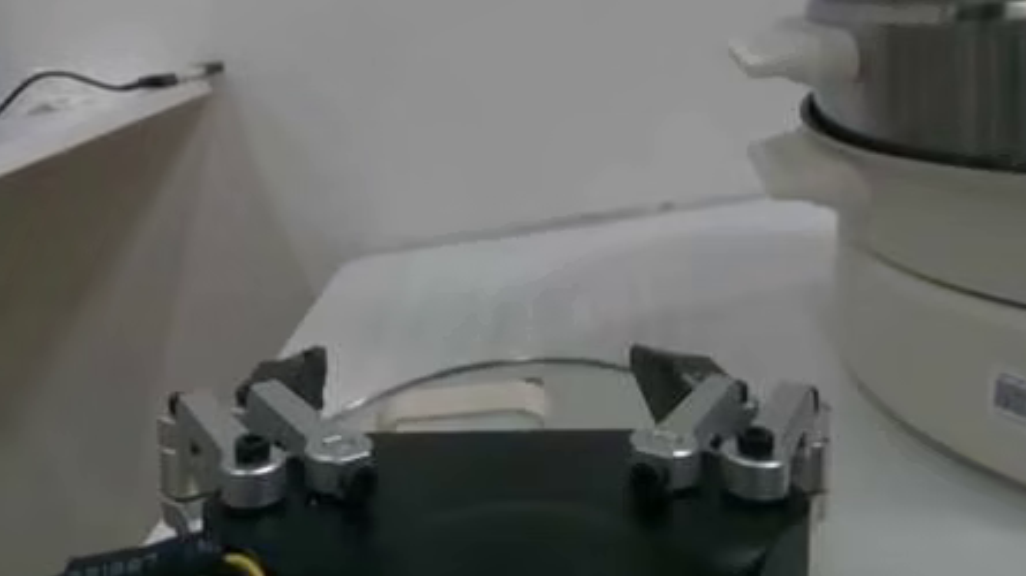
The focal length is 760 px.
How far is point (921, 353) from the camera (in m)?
0.332
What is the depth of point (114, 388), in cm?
88.1
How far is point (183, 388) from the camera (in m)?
0.864
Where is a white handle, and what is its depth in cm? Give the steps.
Pixel: (805, 51)
Edges: (735, 41), (858, 61)
Span in pixels = √((858 - 735)² + (61 - 41)²) = 125 px
Actual span ≈ 5.9 cm
Distance from the camera = focal length · actual span / span in pixels = 760 · 5.9 / 125 = 35.9 cm
